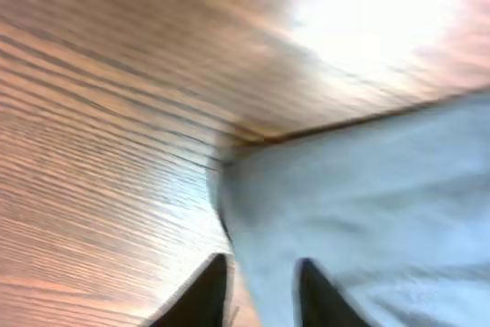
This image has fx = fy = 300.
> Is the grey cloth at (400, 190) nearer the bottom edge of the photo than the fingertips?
No.
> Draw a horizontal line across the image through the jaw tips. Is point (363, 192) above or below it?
Point (363, 192) appears above the jaw tips in the image.
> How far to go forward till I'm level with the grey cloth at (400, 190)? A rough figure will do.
Looks like 66 mm.
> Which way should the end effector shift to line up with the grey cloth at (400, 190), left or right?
I'd say right.
